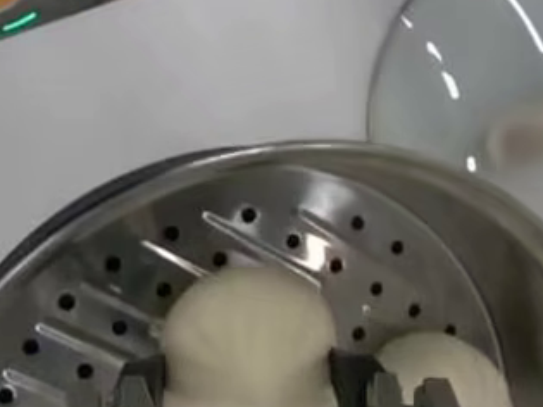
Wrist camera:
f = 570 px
Operator: Please identify which of the spot at pixel (442, 230) and the spot at pixel (161, 252) is nearest the camera. Reply in plain English.
Robot: Of the two, the spot at pixel (442, 230) and the spot at pixel (161, 252), the one nearest the camera is the spot at pixel (161, 252).
Operator: Please identify which of the spot at pixel (123, 347) and the spot at pixel (345, 338) is nearest the camera. Reply in plain English.
Robot: Of the two, the spot at pixel (123, 347) and the spot at pixel (345, 338), the one nearest the camera is the spot at pixel (123, 347).
Operator: Please identify which of the spot at pixel (276, 180) and the spot at pixel (362, 75) is nearest the camera. Reply in plain English.
Robot: Of the two, the spot at pixel (276, 180) and the spot at pixel (362, 75), the one nearest the camera is the spot at pixel (276, 180).
Operator: From this vantage point, how far off is the spot at pixel (19, 364)? Reply in plain English.
Robot: In this image, the depth of the spot at pixel (19, 364) is roughly 22.3cm.
Operator: What's the straight distance from the spot at pixel (276, 180) over to the spot at pixel (123, 347)? Reply in plain English.
Robot: The Euclidean distance from the spot at pixel (276, 180) to the spot at pixel (123, 347) measures 10.1cm.
